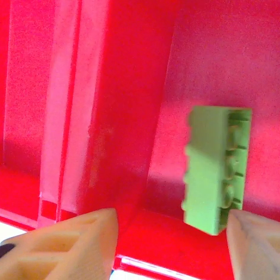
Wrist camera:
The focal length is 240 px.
<question>in gripper frame, up/down to the lime green brick at (215, 169)?</question>
<answer>up by 0.6 inches</answer>
<question>From the tips of the fingers, how far forward along the approach axis is the lime green brick at (215, 169)?</question>
<answer>~0.5 inches</answer>
<question>How far do I need to slide sideways to line up with the lime green brick at (215, 169)?</question>
<answer>right by 0.7 inches</answer>
